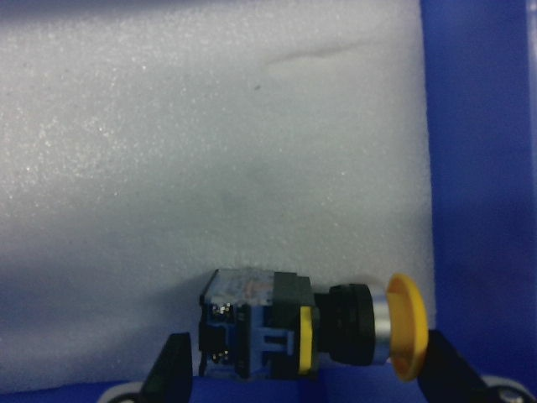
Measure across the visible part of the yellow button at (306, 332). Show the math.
Real span ≈ 2.2 cm
Edge pixels: (305, 374), (307, 307)
Span in pixels = √((307 - 305)² + (374 - 307)²) = 67 px
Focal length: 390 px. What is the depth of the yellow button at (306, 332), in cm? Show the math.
Distance from the camera = focal length · real span / span in pixels = 390 · 2.2 / 67 = 12.8 cm
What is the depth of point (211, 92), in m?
0.158
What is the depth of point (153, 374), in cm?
11.7
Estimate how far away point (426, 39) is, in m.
0.156
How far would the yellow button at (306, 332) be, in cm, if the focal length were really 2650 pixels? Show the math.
Distance from the camera = focal length · real span / span in pixels = 2650 · 2.2 / 67 = 87.0 cm
